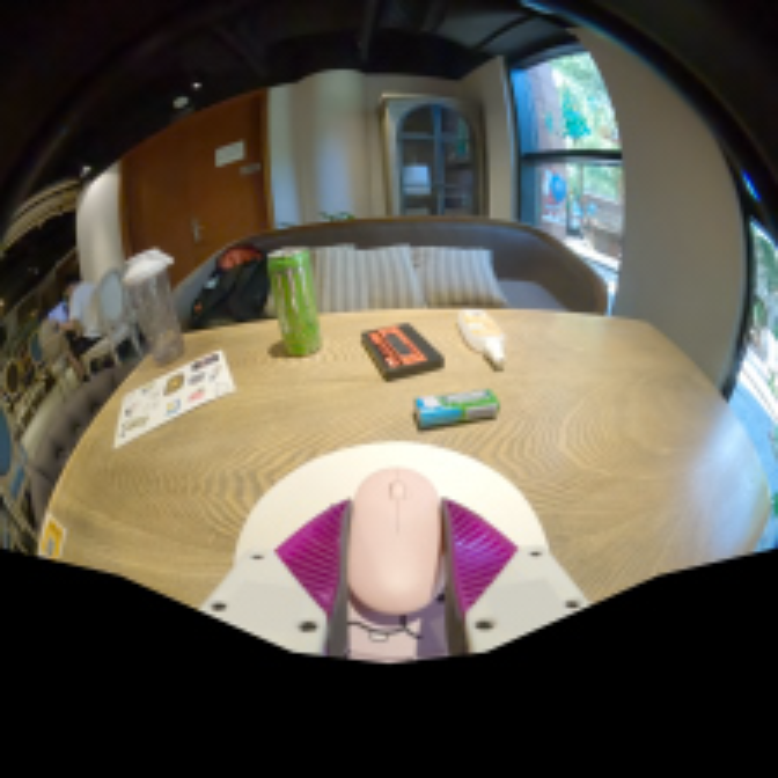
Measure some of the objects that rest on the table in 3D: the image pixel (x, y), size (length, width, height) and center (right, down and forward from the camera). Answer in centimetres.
blue green gum pack: [432, 411], [8.7, 2.7, 2.2], [6.8, 2.2, 29.8] cm

